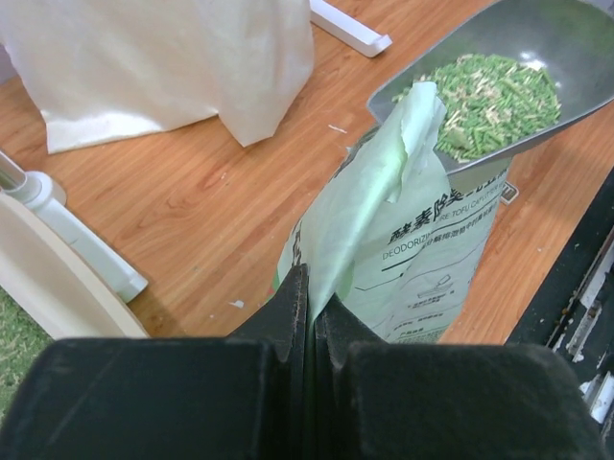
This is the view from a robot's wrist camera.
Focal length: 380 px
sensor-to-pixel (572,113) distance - 196 mm
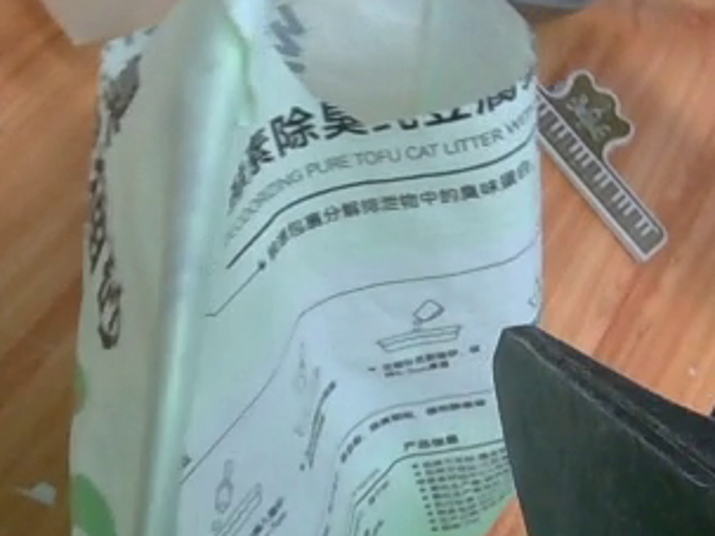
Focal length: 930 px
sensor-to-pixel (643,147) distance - 528 mm
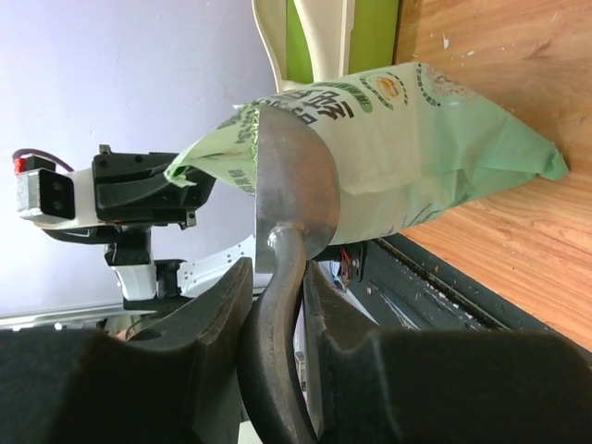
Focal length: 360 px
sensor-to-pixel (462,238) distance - 367 mm
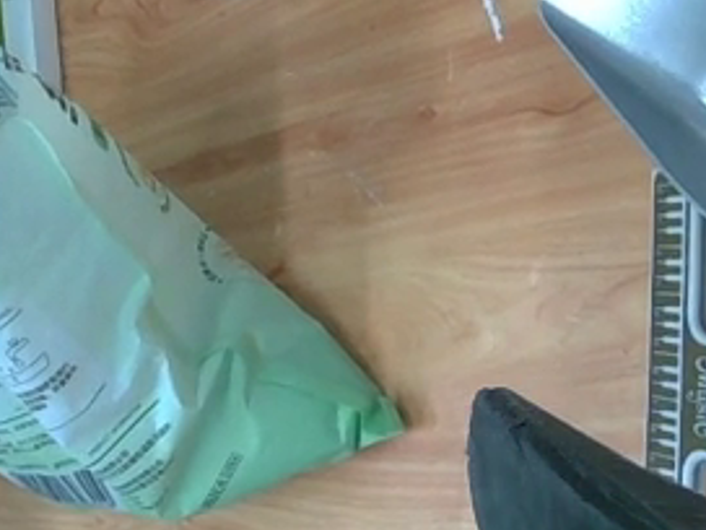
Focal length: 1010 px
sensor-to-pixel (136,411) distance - 389 mm
